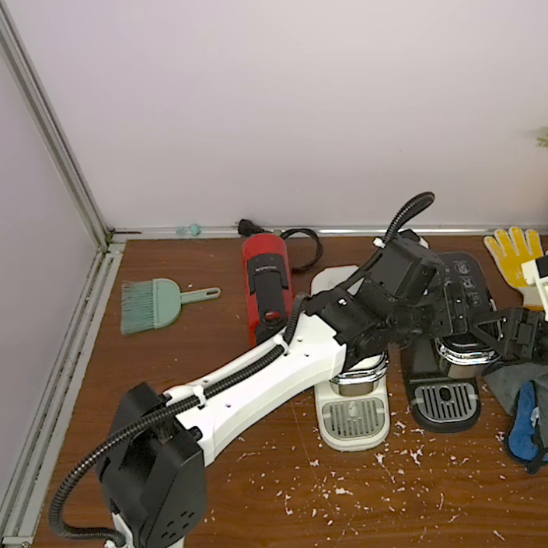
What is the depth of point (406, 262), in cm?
61.6
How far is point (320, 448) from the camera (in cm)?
92.5
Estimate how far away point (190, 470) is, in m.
0.447
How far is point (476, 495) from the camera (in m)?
0.871
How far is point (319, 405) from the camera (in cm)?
95.0
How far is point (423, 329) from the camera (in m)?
0.723
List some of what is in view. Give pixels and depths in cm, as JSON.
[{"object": "white coffee machine", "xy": [351, 413], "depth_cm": 93.9}, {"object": "black coffee machine", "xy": [450, 358], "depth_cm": 77.0}, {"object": "yellow work glove", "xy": [511, 251], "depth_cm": 119.9}, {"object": "black power cord", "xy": [244, 227], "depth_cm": 125.2}, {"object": "red coffee machine", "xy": [268, 267], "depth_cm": 91.3}]
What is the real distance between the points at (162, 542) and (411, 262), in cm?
36.1
